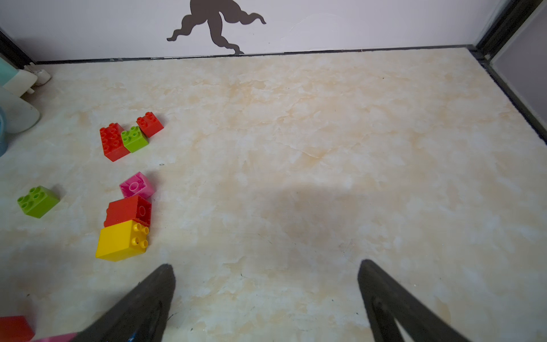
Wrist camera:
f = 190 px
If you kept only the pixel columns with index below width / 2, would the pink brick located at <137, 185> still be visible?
Yes.
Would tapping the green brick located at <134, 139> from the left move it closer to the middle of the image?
Yes.
